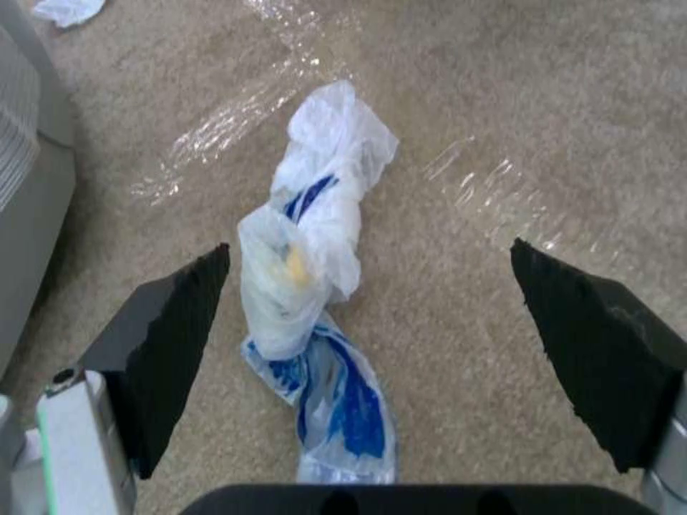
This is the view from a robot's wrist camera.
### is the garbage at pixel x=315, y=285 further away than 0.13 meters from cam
yes

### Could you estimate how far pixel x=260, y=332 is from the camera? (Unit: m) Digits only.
0.171

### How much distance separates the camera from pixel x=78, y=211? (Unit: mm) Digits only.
275

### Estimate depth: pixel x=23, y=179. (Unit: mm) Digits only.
193

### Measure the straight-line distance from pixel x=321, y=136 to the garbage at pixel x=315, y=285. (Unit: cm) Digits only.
8.2

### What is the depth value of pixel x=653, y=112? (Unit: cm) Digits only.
22.7

